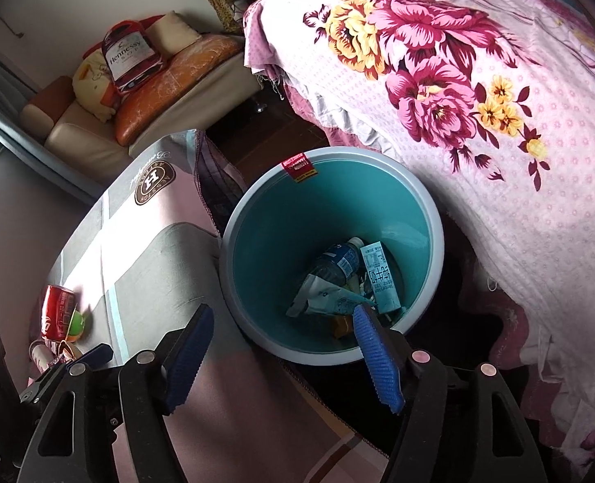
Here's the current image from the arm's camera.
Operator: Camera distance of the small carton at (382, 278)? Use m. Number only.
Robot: 0.395
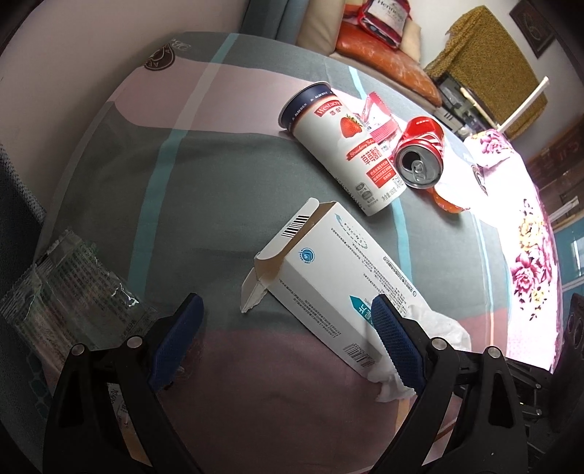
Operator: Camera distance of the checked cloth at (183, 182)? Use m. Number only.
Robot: 0.145
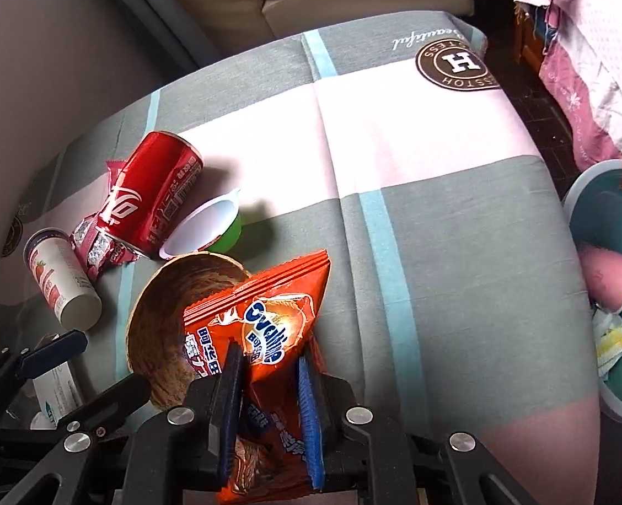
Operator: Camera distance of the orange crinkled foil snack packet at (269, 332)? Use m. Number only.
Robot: 0.115
